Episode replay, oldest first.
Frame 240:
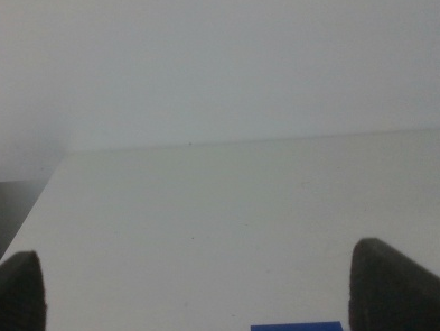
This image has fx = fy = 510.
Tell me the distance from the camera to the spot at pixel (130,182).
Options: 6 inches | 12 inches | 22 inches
22 inches
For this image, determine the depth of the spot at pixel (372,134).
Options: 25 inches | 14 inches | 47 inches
25 inches
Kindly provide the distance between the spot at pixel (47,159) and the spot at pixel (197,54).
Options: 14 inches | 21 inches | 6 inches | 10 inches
10 inches
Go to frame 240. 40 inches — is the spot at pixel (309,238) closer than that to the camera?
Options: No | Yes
Yes
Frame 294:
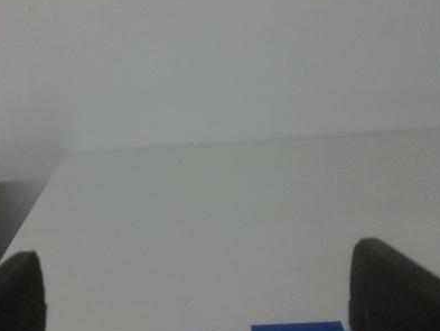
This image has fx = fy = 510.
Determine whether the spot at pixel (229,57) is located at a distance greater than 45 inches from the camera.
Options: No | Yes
No
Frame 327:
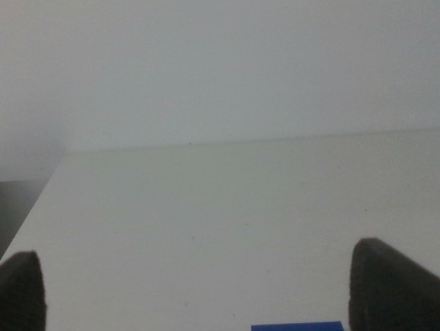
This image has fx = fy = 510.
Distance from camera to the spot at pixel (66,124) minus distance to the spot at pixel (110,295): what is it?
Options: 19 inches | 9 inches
9 inches
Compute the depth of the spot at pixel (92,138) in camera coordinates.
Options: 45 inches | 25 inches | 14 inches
25 inches
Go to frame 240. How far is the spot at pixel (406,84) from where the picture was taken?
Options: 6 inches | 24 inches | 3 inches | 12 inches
24 inches
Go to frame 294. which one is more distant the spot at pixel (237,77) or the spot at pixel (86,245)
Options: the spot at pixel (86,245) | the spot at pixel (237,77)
the spot at pixel (237,77)
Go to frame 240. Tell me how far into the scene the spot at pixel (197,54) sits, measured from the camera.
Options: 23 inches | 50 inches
23 inches
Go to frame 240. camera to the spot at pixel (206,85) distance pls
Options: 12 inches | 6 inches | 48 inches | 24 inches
24 inches
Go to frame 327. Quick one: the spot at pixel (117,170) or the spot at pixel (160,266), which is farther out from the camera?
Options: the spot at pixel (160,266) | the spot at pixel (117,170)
the spot at pixel (117,170)
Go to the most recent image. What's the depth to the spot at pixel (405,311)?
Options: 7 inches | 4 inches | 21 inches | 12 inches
4 inches
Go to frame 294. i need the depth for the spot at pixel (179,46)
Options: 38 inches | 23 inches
23 inches
